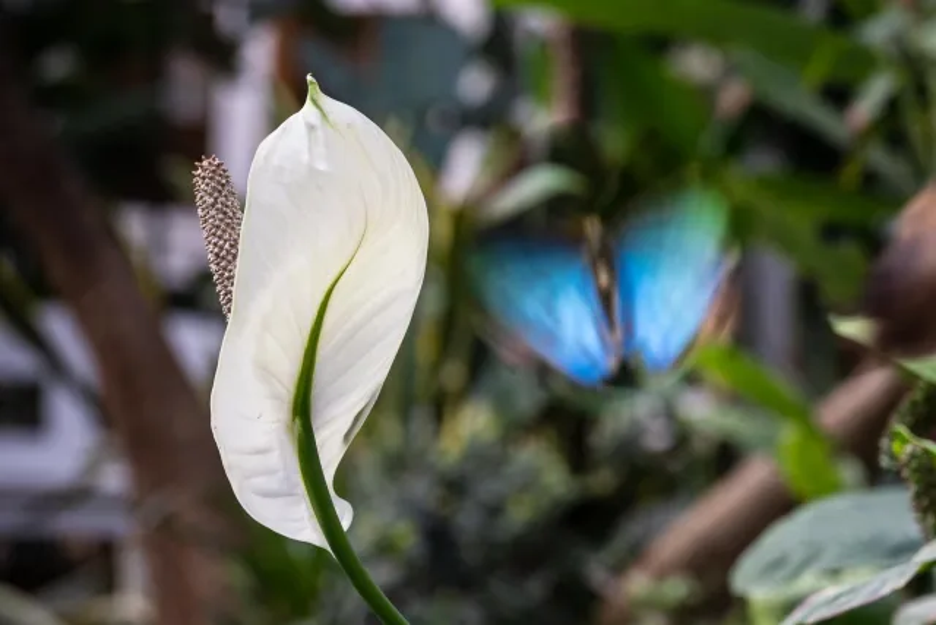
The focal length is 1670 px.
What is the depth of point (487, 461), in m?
1.103
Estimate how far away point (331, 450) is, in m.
0.474
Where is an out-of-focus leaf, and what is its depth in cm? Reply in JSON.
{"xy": [829, 545], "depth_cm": 61.5}
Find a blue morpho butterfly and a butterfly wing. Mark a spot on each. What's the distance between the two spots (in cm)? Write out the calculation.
Blue morpho butterfly: at (613, 289), depth ≈ 72.7 cm
Butterfly wing: at (670, 275), depth ≈ 75.5 cm
Gap across the image ≈ 2.9 cm
Depth gap = 75.5 - 72.7 = 2.8 cm
Distance = √(gap across the image² + depth gap²) = √(2.9² + 2.8²) = 4.0 cm
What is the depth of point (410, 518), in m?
1.054
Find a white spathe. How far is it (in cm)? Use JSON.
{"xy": [285, 289], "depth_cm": 45.2}
